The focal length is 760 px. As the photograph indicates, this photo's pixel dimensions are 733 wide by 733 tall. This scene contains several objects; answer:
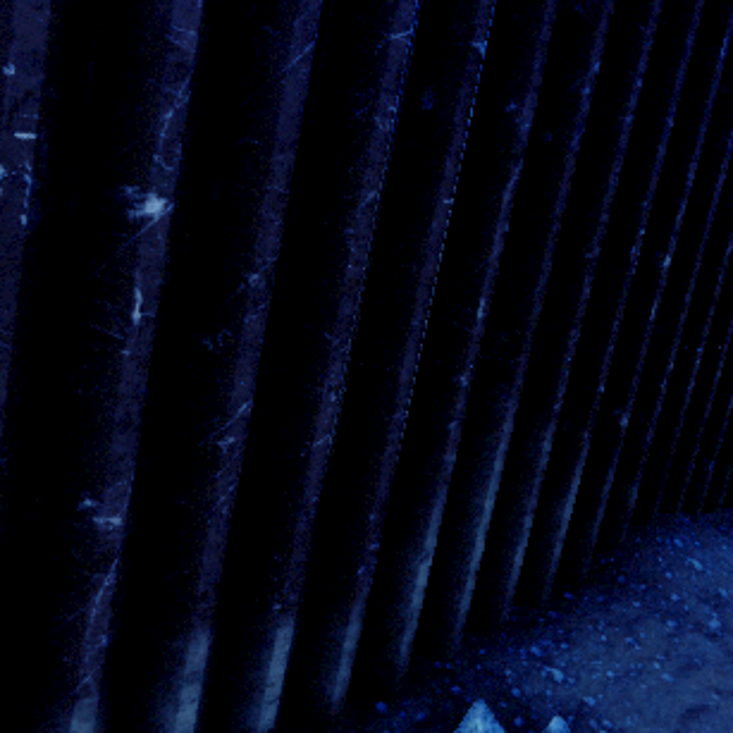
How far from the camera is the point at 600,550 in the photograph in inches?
260

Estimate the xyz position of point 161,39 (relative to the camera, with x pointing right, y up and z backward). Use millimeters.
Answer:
(-728, 1201, -2816)

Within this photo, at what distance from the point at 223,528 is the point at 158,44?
2.15 metres

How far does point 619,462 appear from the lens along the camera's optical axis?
6.35 m

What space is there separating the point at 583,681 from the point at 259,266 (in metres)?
3.82

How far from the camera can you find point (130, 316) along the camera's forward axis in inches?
123

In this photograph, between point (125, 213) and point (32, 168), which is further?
point (125, 213)

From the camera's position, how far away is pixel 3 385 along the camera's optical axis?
294 centimetres

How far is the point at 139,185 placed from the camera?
117 inches

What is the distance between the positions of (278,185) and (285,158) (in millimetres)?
116

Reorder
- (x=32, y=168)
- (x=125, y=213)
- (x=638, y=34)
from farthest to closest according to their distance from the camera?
(x=638, y=34), (x=125, y=213), (x=32, y=168)

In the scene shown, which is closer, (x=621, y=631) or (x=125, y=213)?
(x=125, y=213)

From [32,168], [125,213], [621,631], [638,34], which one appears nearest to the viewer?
[32,168]

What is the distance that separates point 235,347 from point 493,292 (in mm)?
1637

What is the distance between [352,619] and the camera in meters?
4.61

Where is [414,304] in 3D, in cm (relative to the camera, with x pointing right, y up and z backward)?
(28, 34, -405)

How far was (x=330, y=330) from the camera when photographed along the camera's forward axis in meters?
3.78

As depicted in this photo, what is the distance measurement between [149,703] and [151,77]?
9.53 feet

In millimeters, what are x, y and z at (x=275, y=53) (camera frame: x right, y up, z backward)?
(-356, 1293, -3113)

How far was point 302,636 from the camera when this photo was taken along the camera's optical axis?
4612mm

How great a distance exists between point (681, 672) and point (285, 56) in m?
4.93

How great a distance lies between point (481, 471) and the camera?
5011mm
